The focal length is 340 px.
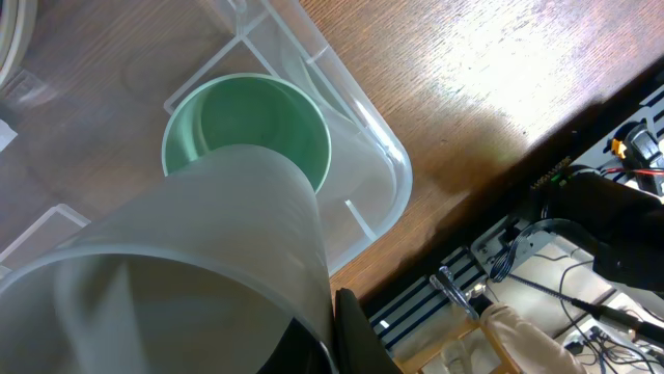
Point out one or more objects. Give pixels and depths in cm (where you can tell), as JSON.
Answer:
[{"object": "pale cup", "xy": [187, 259]}, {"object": "green cup", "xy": [249, 124], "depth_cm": 24.1}]

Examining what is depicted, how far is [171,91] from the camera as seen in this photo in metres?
0.22

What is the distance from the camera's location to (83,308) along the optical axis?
104mm

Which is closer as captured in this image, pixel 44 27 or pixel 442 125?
pixel 44 27

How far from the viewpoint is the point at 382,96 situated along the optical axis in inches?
10.24

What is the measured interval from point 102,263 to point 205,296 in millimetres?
38

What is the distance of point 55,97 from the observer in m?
0.21

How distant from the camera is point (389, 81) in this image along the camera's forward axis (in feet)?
0.84

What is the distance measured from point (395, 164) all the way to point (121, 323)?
22.5cm

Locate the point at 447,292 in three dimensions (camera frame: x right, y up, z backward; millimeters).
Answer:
(116, -105, -339)

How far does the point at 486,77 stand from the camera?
27.5cm

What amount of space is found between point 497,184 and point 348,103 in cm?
17.4

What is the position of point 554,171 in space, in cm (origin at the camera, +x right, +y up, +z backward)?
(20.6, 1.5, -31.0)

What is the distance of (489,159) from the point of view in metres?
0.31

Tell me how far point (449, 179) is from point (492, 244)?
3.23 inches

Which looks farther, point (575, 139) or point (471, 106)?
point (575, 139)

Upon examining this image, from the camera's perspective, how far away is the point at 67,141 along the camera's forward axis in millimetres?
218

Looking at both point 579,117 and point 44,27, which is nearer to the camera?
point 44,27
